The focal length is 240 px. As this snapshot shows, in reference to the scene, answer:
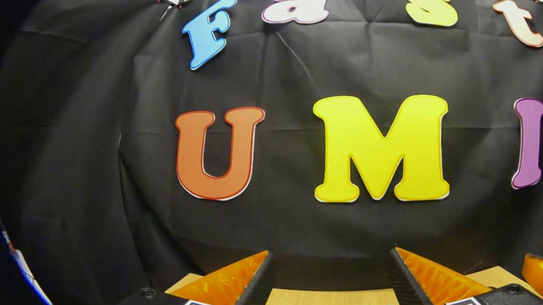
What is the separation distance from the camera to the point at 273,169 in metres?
0.580

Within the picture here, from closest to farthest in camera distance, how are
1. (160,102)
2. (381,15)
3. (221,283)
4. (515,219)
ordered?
(221,283) < (515,219) < (381,15) < (160,102)

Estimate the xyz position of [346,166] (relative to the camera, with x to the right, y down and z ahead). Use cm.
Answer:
(17.5, 3.8, 51.8)

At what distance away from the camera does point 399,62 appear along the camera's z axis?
0.499 m

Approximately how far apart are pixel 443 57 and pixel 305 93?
1.368ft

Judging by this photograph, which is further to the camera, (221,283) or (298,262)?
(298,262)

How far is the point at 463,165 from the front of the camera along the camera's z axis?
0.416 m

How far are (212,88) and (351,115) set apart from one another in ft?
1.426

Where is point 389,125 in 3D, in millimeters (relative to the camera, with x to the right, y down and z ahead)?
(279, -76, 498)

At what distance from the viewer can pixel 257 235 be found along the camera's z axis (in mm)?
576

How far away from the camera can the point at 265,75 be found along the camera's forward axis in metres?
0.630

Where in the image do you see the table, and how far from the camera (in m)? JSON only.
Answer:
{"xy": [308, 304], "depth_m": 0.495}

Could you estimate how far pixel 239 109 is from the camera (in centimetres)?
63.7

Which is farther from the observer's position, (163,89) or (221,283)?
(163,89)

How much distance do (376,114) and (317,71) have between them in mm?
204

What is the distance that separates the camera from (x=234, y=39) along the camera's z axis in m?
0.687

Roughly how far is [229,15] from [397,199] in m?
0.875

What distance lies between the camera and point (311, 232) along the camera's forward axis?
20.97 inches
